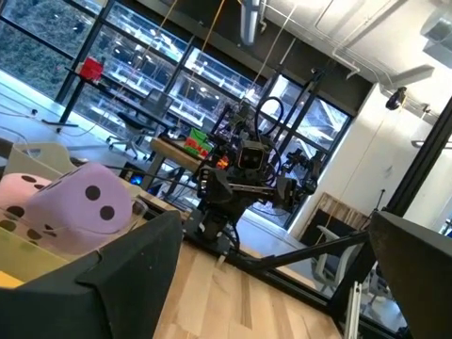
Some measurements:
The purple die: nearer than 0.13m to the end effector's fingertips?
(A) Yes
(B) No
(B) No
